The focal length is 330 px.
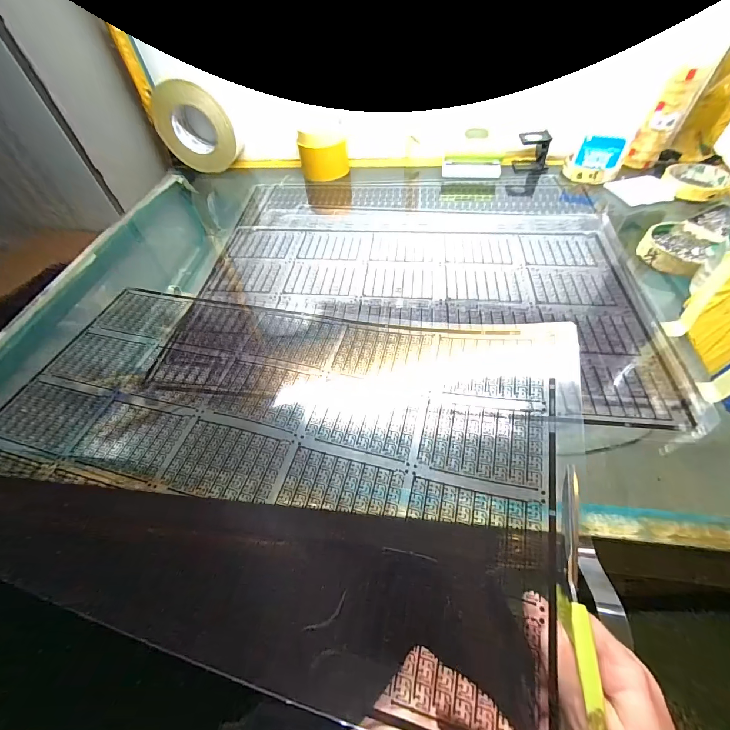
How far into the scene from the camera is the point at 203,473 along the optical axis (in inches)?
10.85

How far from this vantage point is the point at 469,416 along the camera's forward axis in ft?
0.951

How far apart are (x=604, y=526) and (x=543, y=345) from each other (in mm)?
149

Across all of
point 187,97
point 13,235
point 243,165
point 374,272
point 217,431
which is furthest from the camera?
point 13,235

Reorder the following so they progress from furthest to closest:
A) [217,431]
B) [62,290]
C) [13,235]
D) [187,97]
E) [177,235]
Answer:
[13,235] → [177,235] → [187,97] → [62,290] → [217,431]

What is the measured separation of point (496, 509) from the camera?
0.247 m

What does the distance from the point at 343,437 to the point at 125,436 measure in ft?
0.666

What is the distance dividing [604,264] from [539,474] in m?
0.317

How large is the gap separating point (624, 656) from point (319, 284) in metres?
0.414

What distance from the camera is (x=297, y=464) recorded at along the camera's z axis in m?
0.280

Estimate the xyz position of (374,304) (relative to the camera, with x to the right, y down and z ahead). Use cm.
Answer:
(1.2, -7.2, 39.4)

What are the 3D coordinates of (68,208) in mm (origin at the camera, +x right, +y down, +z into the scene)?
(-870, -460, 974)

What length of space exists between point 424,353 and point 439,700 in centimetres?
25.2

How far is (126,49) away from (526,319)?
74.4cm

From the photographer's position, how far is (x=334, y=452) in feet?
0.935

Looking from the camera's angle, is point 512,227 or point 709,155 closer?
point 512,227

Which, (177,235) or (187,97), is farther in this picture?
(177,235)

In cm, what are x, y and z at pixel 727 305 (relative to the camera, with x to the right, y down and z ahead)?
(32.6, -5.4, 29.7)

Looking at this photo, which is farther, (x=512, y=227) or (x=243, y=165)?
(x=243, y=165)

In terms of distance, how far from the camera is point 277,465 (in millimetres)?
278

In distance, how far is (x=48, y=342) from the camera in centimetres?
46.0

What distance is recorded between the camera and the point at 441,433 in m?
0.287

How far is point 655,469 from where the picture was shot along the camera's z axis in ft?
1.381
